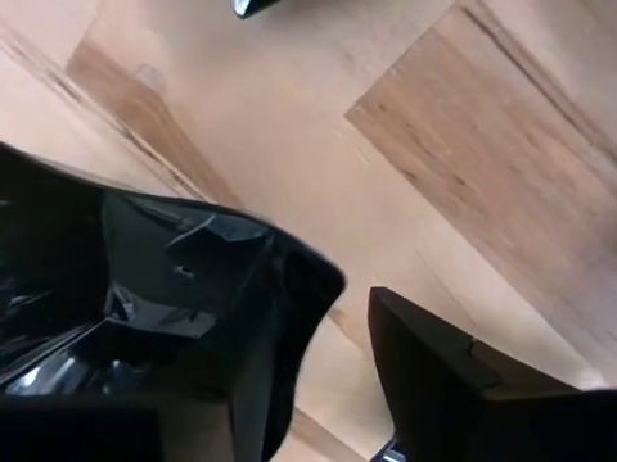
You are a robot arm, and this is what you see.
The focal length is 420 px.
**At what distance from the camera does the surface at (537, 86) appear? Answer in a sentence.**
It's 10.3cm away.

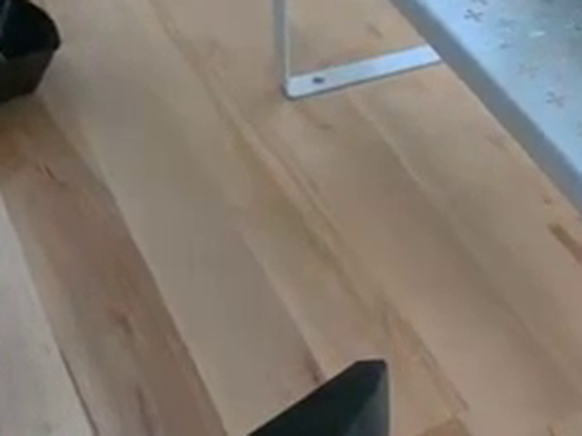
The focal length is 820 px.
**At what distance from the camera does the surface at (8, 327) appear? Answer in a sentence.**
It's 35.8cm away.

